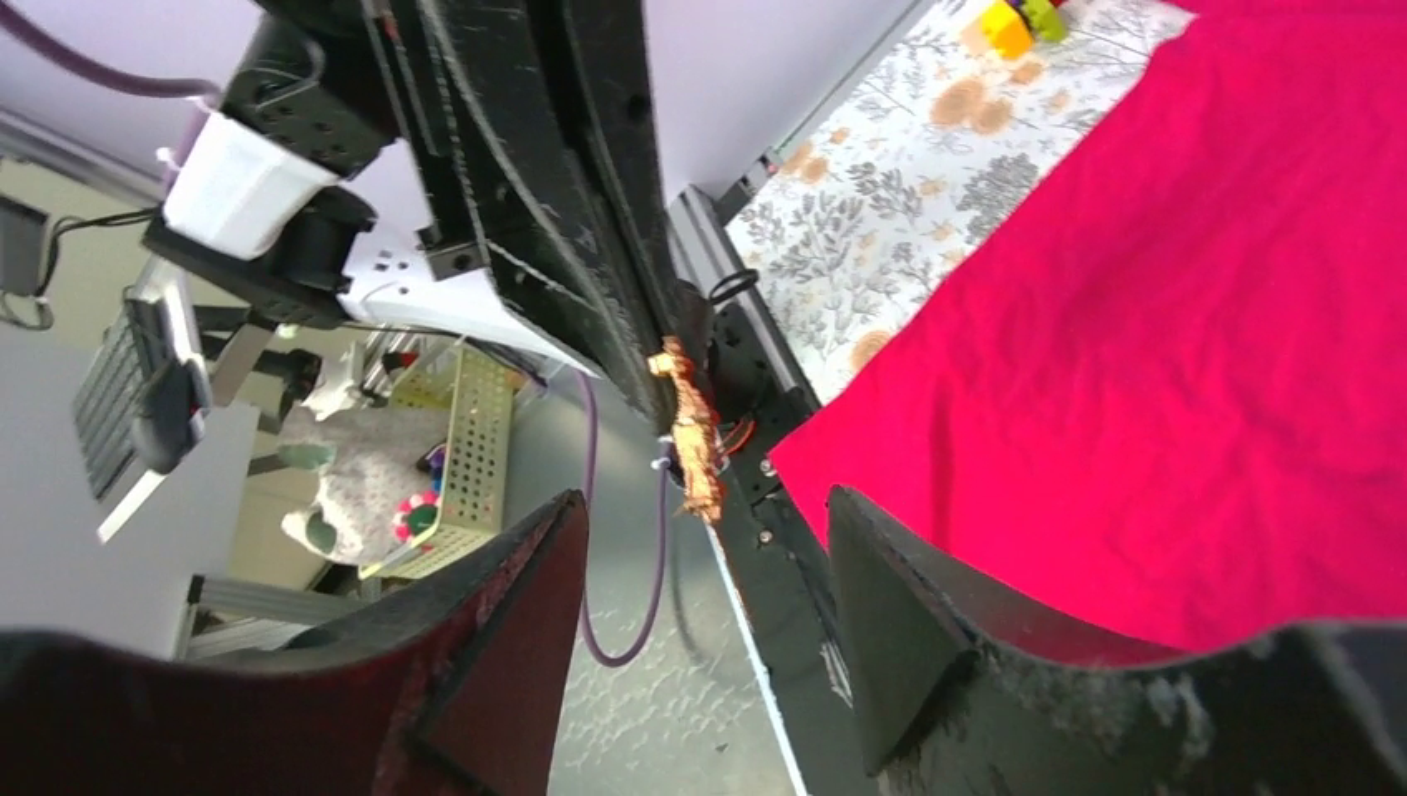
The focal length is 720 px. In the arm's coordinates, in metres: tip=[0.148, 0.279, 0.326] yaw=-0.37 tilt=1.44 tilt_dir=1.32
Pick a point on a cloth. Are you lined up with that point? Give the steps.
Cloth: pixel (1120, 423)
Where the gripper would land if lowered straight down: (1160, 672)
Error right in the image ~ 0.017 m (measured parallel to the ground, though from here the point appears left of the landing spot)
Error up in the image ~ 0.131 m
Image right, in the arm's axes = (cos(yaw), sin(yaw)) = (cos(-0.37), sin(-0.37)) = (0.932, -0.362)
Image up, in the arm's axes = (-sin(yaw), cos(yaw)) = (0.362, 0.932)
Move = error right * image right + error up * image up = 0.017 * (0.932, -0.362) + 0.131 * (0.362, 0.932) = (0.063, 0.116) m
New position = tip + move = (0.148, 0.279) + (0.063, 0.116) = (0.211, 0.395) m
Length of the move = sqrt(0.063**2 + 0.116**2) = 0.132 m
Lined up (within 0.02 m)? 0.132 >= 0.02, so no
